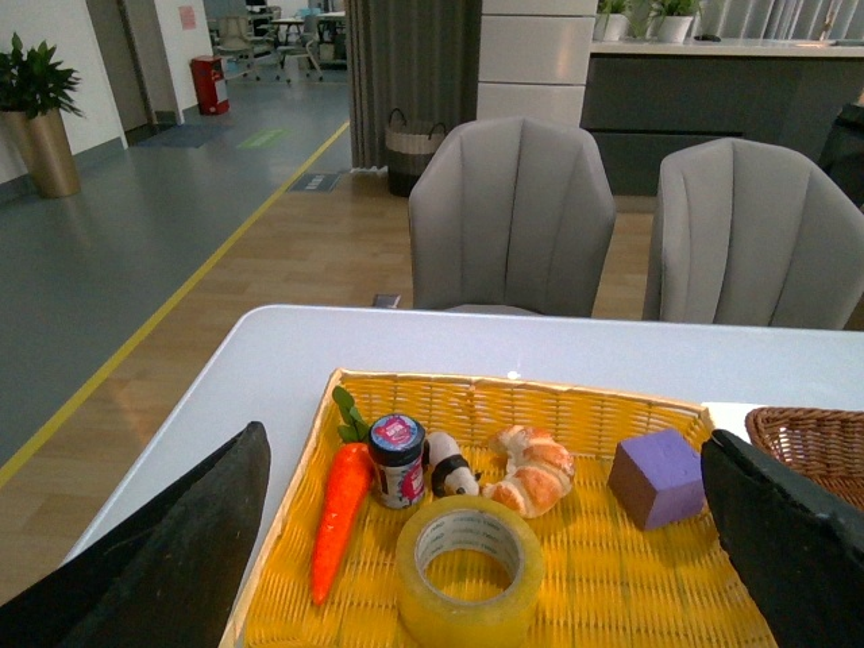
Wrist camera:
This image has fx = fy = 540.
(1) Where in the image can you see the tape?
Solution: (470, 570)
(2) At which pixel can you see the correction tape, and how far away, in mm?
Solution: No correction tape in this image.
